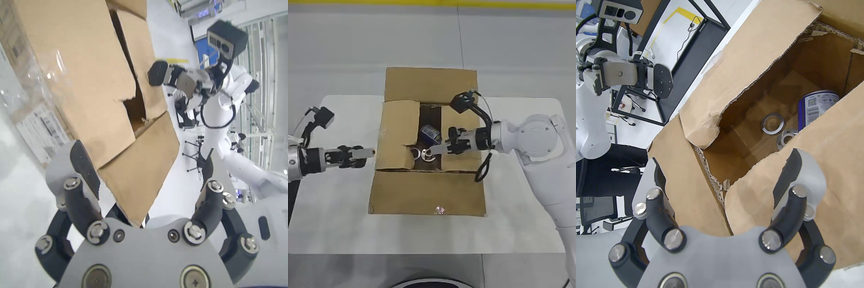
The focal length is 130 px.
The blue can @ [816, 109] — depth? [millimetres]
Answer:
Roughly 200mm
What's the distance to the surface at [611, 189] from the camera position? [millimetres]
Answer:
Roughly 721mm
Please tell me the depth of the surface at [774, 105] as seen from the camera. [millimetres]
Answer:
Roughly 313mm
